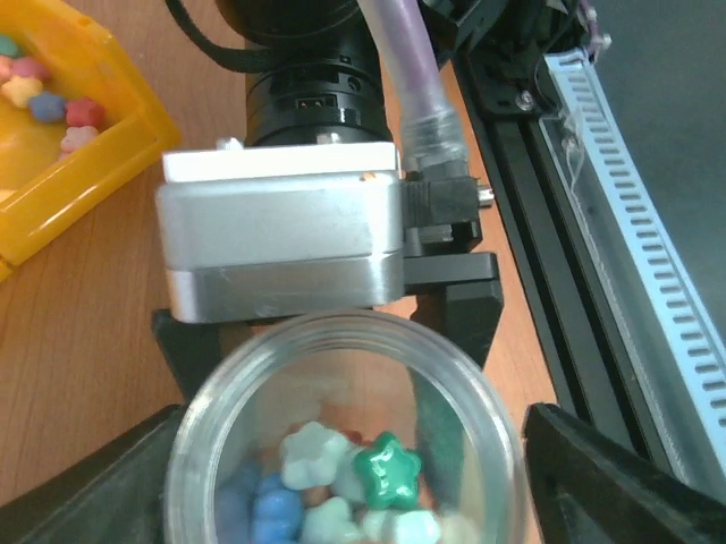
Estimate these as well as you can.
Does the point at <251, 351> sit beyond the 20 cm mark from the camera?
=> no
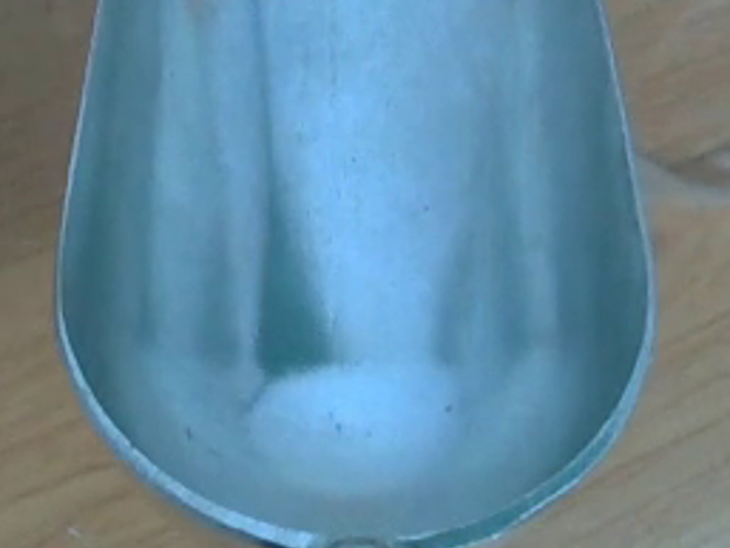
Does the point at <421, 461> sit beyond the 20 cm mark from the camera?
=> no
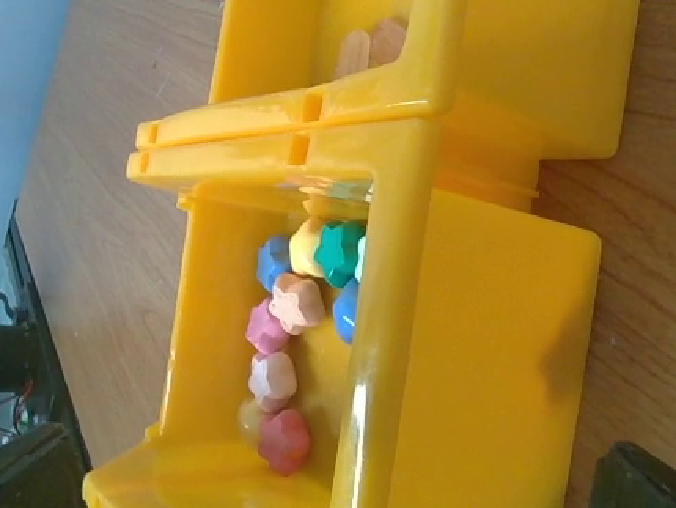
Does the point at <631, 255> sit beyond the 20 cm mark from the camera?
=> no
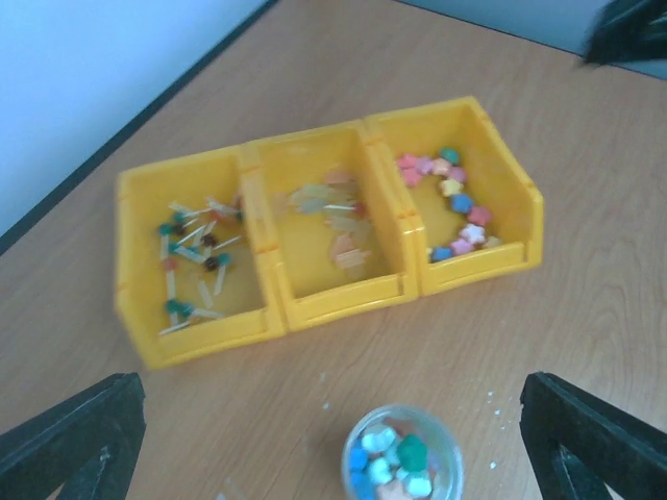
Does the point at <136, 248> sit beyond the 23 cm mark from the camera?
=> yes
